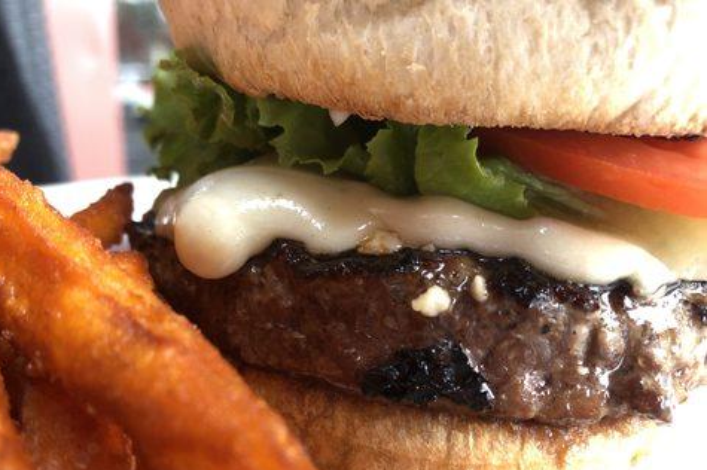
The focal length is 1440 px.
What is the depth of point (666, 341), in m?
0.255
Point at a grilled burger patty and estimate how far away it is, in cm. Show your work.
Pixel: (456, 339)
Edge pixels: (161, 290), (706, 366)
Size in pixels = √((706 - 161)² + (366 - 290)²) = 550 px
Actual size ≈ 9.5 cm
Depth = focal length · actual size / size in pixels = 1440 · 9.5 / 550 = 24.9 cm
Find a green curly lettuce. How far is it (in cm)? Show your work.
Pixel: (329, 149)
Edge pixels: (148, 110), (576, 197)
Size in pixels = √((576 - 148)² + (197 - 110)²) = 437 px
Actual size ≈ 7.9 cm
Depth = focal length · actual size / size in pixels = 1440 · 7.9 / 437 = 26.0 cm
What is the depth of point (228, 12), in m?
0.254
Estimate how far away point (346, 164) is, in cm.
26.1
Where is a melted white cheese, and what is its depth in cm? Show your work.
Pixel: (362, 213)
Edge pixels: (161, 204), (679, 275)
Size in pixels = √((679 - 161)² + (275 - 204)²) = 523 px
Actual size ≈ 9.3 cm
Depth = focal length · actual size / size in pixels = 1440 · 9.3 / 523 = 25.6 cm
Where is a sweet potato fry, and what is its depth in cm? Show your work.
Pixel: (107, 214)
Edge pixels: (91, 232), (133, 186)
Size in pixels = √((133 - 91)² + (232 - 186)²) = 62 px
Actual size ≈ 1.2 cm
Depth = focal length · actual size / size in pixels = 1440 · 1.2 / 62 = 27.9 cm
